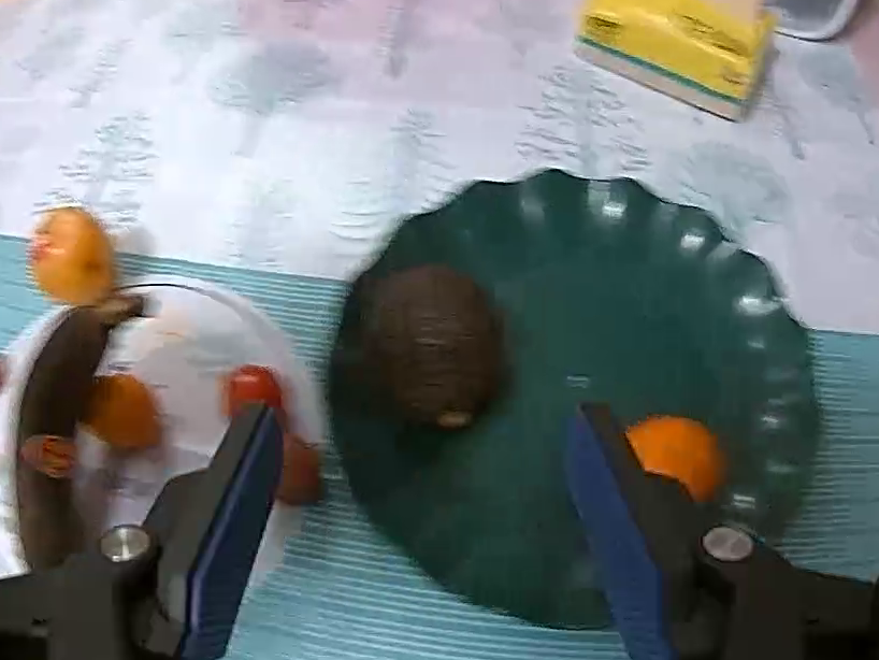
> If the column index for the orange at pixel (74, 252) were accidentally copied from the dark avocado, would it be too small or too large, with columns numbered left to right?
Too large
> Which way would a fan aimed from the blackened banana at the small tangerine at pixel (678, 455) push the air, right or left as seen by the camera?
Right
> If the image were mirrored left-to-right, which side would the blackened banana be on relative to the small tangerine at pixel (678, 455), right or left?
Right
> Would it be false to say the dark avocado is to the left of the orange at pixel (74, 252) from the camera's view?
Yes
